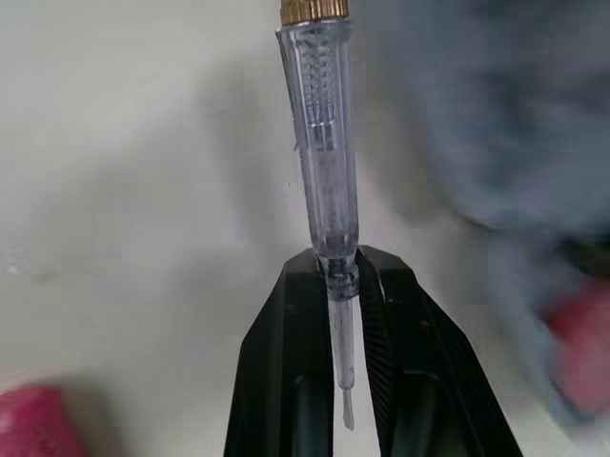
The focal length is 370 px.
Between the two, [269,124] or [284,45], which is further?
[269,124]

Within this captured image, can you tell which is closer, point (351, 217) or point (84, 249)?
point (351, 217)

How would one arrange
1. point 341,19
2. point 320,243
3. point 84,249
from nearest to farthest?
point 341,19
point 320,243
point 84,249

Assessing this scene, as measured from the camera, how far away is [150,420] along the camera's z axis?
0.441 feet

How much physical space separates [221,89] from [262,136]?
0.017 meters

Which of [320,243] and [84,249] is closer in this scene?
[320,243]

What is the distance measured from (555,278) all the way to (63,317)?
0.165m

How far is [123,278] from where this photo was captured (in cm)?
11.5

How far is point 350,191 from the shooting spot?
0.266 ft

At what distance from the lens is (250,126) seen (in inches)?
4.19

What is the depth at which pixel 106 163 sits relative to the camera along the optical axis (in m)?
0.102

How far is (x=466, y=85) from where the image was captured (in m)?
0.095

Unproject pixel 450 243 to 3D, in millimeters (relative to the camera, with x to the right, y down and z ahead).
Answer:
(49, 5, 124)

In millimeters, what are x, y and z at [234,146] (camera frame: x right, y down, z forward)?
(-20, -23, 108)

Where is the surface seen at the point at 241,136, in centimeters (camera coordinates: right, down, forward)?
(-1.8, -2.6, 10.7)

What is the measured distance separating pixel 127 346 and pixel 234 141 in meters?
0.076

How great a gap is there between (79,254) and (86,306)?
17 mm

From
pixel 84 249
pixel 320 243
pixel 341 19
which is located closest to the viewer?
pixel 341 19

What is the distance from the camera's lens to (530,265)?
124 millimetres

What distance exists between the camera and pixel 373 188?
0.374 ft

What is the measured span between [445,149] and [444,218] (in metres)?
0.025

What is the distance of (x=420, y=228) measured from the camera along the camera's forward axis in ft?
0.395
